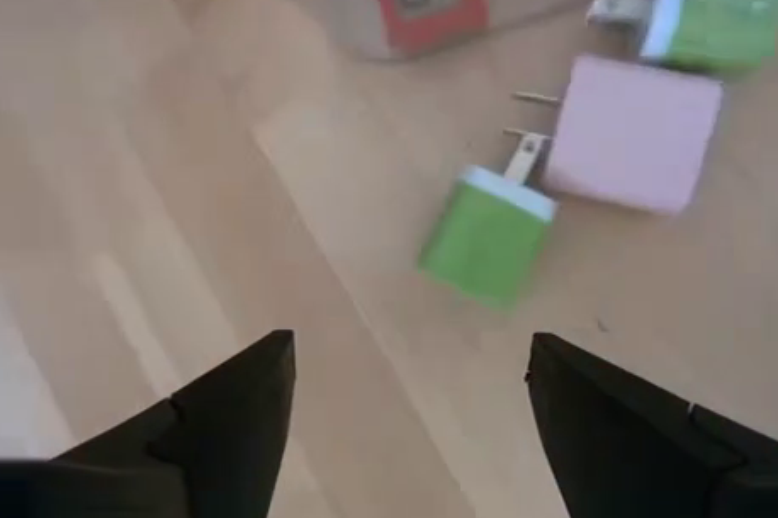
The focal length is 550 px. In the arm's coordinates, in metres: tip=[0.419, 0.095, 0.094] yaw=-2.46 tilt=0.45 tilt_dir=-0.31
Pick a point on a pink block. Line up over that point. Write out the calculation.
Pink block: pixel (637, 131)
Spot straight below the gripper: (456, 315)
Error right in the image ≈ 0.059 m
Error up in the image ≈ 0.059 m
Image right, in the arm's axes = (cos(yaw), sin(yaw)) = (cos(-2.46), sin(-2.46)) = (-0.777, -0.630)
Image up, in the arm's axes = (-sin(yaw), cos(yaw)) = (0.630, -0.777)
Move = error right * image right + error up * image up = 0.059 * (-0.777, -0.630) + 0.059 * (0.630, -0.777) = (-0.009, -0.083) m
Goal = tip + move = (0.419, 0.095) + (-0.009, -0.083) = (0.410, 0.012) m
Distance to move = sqrt((-0.009)^2 + (-0.083)^2) = 0.083 m
Already lined up (within 0.02 m)? 0.083 >= 0.02, so no
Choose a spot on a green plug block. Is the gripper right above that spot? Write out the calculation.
Green plug block: pixel (486, 238)
Spot straight below the gripper: (456, 315)
Error right in the image ≈ 0.012 m
Error up in the image ≈ 0.026 m
Image right, in the arm's axes = (cos(yaw), sin(yaw)) = (cos(-2.46), sin(-2.46)) = (-0.777, -0.630)
Image up, in the arm's axes = (-sin(yaw), cos(yaw)) = (0.630, -0.777)
Move = error right * image right + error up * image up = 0.012 * (-0.777, -0.630) + 0.026 * (0.630, -0.777) = (0.007, -0.028) m
Goal = tip + move = (0.419, 0.095) + (0.007, -0.028) = (0.426, 0.067) m
Distance to move = sqrt(0.007^2 + (-0.028)^2) = 0.029 m
Lined up (within 0.02 m)? 0.029 >= 0.02, so no
